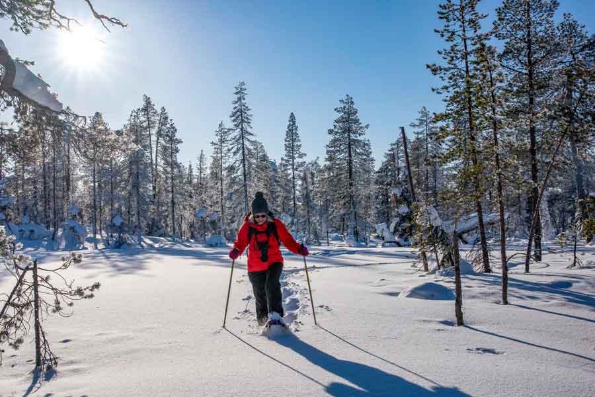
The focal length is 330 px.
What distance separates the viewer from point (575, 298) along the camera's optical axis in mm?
5945

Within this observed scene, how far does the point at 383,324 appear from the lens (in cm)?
429

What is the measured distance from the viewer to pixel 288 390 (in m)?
2.53

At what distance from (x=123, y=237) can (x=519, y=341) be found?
32471 mm

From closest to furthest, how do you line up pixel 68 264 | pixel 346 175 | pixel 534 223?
1. pixel 68 264
2. pixel 534 223
3. pixel 346 175

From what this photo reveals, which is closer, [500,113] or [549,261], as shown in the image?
[500,113]

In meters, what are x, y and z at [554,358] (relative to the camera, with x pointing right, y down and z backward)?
(2.45, 1.53, -3.13)

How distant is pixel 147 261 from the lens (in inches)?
680

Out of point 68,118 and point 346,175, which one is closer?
point 68,118

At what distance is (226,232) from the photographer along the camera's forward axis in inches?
1780

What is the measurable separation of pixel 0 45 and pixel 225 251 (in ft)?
74.6

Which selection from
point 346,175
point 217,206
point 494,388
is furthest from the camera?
point 217,206

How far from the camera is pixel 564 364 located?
2.98 meters

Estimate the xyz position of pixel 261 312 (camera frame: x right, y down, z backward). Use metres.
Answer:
(-0.52, 1.64, -4.72)

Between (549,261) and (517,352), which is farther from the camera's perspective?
(549,261)

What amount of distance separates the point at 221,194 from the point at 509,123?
121 ft

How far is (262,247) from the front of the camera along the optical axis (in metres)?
4.67

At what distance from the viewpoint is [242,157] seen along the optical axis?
3089 centimetres

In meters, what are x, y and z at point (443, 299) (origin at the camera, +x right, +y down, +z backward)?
(2.76, 1.90, -6.17)

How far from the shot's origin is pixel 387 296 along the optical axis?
21.5ft

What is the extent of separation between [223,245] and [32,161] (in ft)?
94.2

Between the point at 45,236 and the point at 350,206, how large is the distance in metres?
31.4

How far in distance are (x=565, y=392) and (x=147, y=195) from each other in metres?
39.8
